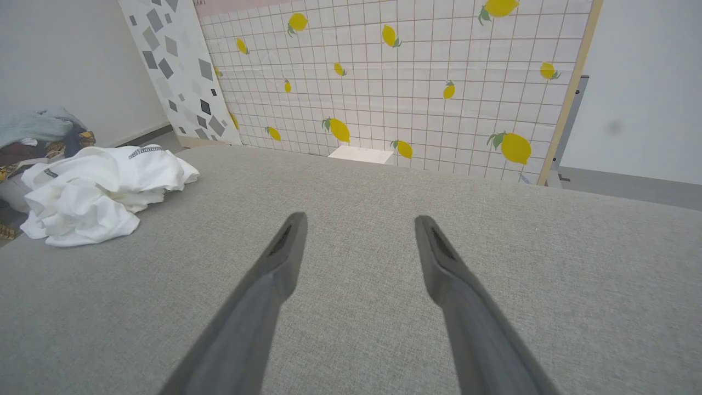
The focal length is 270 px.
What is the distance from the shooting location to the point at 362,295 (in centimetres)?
22.4

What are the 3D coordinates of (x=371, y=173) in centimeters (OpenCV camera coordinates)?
(3.0, -3.5, 40.8)

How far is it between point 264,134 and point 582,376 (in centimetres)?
124.4

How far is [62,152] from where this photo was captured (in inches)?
43.95

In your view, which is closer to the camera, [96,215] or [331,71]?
[96,215]

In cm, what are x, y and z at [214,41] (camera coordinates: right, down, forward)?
(-53.9, -61.1, 104.9)

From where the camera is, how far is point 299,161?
47.8 cm

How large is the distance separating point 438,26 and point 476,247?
66.8cm

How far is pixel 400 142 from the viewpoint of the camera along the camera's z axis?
927mm

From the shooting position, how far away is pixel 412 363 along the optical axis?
0.18 metres

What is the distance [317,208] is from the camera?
33.3cm

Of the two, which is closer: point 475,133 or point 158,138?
point 475,133

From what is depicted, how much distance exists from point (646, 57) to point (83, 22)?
235.6 centimetres

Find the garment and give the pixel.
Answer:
[94, 191]

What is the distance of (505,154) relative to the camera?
78.9 cm

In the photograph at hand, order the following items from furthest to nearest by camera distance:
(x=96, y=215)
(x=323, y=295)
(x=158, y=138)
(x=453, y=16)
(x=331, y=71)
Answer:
(x=158, y=138) > (x=331, y=71) > (x=453, y=16) > (x=96, y=215) > (x=323, y=295)

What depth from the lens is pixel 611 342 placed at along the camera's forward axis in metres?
0.18

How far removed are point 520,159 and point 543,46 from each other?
297mm

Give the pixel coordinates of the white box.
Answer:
[360, 154]
